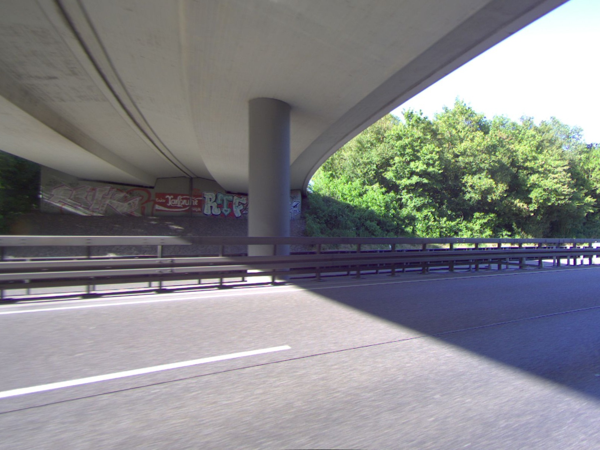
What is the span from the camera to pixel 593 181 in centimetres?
4791

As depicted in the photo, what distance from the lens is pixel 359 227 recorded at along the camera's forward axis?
106ft

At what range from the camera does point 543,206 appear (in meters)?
43.0

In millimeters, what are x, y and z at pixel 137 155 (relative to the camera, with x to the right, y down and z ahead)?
(-9716, -4035, 22926)

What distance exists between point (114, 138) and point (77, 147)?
172 cm

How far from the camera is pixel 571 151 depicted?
4938cm

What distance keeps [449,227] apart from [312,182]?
48.2ft

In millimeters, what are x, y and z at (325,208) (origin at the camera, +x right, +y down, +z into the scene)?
(2510, -1496, 35462)

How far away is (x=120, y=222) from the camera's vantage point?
26.4 meters

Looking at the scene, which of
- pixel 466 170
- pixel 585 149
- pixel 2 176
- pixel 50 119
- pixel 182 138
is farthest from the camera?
pixel 585 149

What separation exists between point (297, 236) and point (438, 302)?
12.9 feet

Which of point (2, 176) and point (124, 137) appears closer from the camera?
point (124, 137)

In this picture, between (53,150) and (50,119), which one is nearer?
(50,119)

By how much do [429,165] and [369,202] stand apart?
714cm

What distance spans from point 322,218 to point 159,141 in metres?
16.1

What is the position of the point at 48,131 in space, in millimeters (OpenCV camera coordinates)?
(-9802, -3526, 15243)

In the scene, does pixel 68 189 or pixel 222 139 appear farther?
pixel 68 189

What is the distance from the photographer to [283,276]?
10146 mm

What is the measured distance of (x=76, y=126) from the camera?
54.9ft

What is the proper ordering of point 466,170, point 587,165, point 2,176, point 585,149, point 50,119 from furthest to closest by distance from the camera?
1. point 585,149
2. point 587,165
3. point 466,170
4. point 2,176
5. point 50,119

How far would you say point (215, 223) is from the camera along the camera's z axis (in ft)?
96.5

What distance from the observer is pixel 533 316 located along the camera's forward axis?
6096 mm

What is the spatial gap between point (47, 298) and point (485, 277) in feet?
34.6
